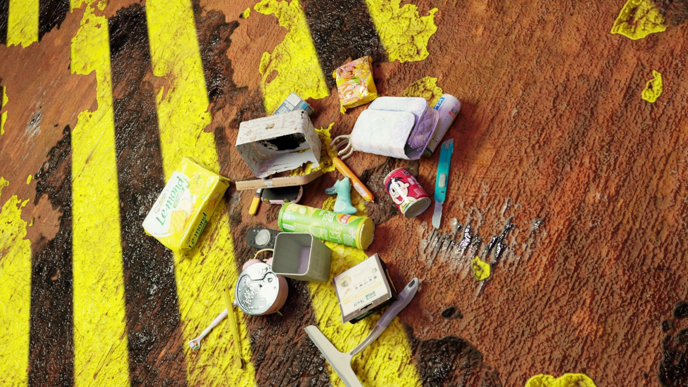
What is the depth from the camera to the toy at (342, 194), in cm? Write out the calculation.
Opposite edges: (345, 176), (354, 213)
Physical span across the line of sight ≈ 8.7 cm
Span in pixels = √((354 − 345)² + (213 − 176)²) = 38 px
Focal length ≈ 490 px
Depth = focal length × physical span ÷ span in pixels = 490 × 8.7 ÷ 38 = 112.2 cm
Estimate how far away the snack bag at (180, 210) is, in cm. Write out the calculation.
Opposite edges: (207, 168), (162, 243)
Physical span across the line of sight ≈ 22.8 cm
Span in pixels = √((207 − 162)² + (243 − 168)²) = 87 px
Depth = focal length × physical span ÷ span in pixels = 490 × 22.8 ÷ 87 = 128.4 cm
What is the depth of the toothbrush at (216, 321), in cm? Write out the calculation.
Opposite edges: (190, 348), (236, 302)
Physical span across the line of sight ≈ 15.1 cm
Span in pixels = √((236 − 190)² + (348 − 302)²) = 65 px
Depth = focal length × physical span ÷ span in pixels = 490 × 15.1 ÷ 65 = 113.8 cm
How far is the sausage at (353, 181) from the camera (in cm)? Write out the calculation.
Opposite edges: (332, 157), (373, 201)
Physical span across the line of sight ≈ 13.8 cm
Span in pixels = √((373 − 332)² + (201 − 157)²) = 60 px
Depth = focal length × physical span ÷ span in pixels = 490 × 13.8 ÷ 60 = 112.7 cm
